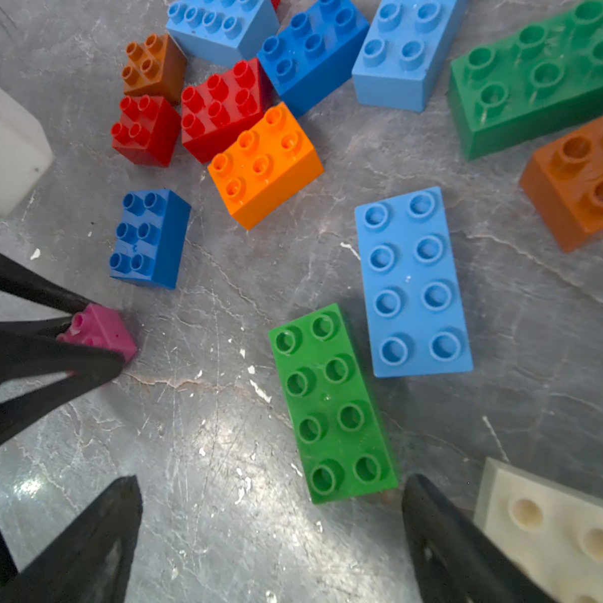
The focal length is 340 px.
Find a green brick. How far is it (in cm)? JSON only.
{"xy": [332, 405], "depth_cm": 12.7}
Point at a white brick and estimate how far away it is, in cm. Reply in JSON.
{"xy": [554, 526], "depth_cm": 9.4}
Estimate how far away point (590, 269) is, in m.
0.119
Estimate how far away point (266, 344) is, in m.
0.163
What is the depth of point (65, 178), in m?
0.254
